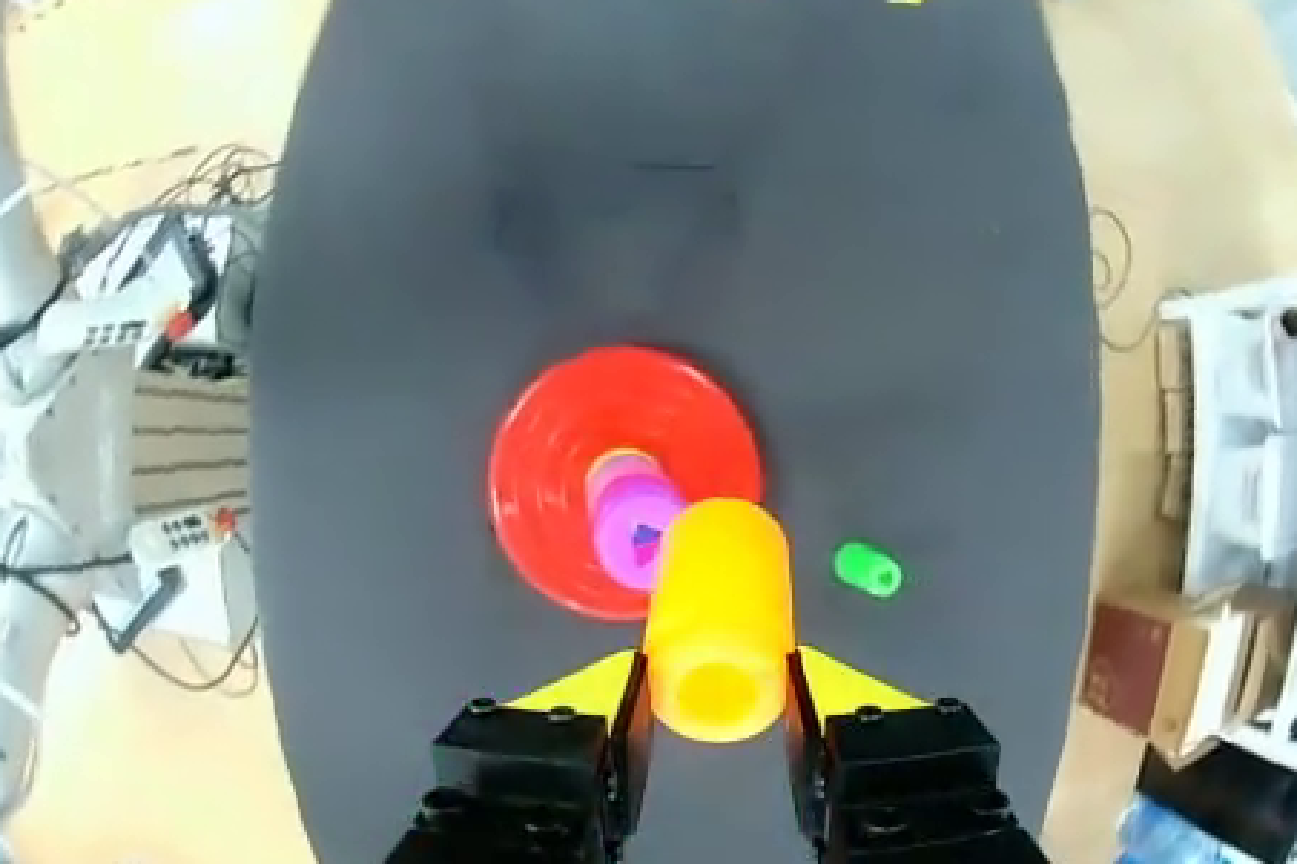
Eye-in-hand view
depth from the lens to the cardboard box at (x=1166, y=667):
111.9 cm.
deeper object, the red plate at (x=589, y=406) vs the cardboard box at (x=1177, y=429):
The cardboard box.
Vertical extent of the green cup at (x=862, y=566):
4.2 cm.
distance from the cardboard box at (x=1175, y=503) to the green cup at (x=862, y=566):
152.5 cm.
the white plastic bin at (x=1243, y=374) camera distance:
128.7 cm.
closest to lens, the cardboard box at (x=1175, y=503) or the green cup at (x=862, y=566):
The green cup.
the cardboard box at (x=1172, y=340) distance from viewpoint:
138.7 cm.
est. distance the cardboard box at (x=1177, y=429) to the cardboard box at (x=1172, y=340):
25.3 cm.
